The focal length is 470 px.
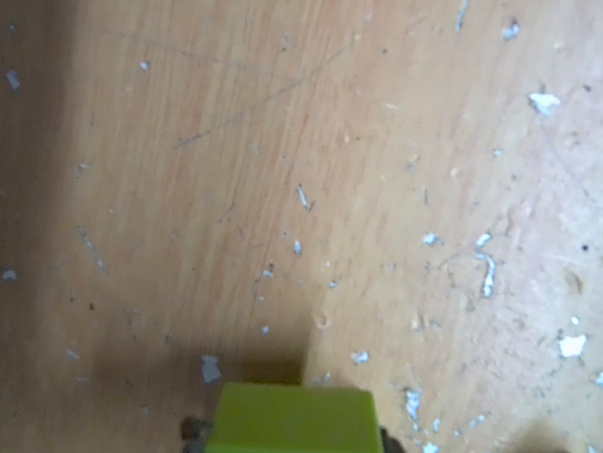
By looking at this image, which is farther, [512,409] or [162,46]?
[512,409]

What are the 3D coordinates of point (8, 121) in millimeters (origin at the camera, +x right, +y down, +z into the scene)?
(-69, -23, 108)

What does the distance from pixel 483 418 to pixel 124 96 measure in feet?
0.38

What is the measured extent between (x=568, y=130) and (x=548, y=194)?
0.01 metres

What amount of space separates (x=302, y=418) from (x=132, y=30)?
0.08 metres

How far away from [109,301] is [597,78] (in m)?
0.12

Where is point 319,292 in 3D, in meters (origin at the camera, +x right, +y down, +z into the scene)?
(0.004, 0.015, 0.117)

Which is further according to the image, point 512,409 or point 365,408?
point 512,409

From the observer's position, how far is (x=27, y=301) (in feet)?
0.39

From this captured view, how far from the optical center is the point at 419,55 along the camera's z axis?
102 mm

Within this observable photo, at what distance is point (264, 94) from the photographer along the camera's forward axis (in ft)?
0.34

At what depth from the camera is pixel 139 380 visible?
0.12 m

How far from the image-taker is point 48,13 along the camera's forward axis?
0.332ft

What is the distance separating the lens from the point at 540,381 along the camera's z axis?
122 mm

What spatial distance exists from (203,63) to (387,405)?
90 mm

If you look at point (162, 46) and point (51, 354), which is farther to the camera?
point (51, 354)

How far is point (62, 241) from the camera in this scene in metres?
0.12

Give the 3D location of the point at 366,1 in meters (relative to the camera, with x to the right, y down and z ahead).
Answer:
(0.014, -0.045, 0.099)

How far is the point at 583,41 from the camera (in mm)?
101

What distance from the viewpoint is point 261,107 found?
10.6cm
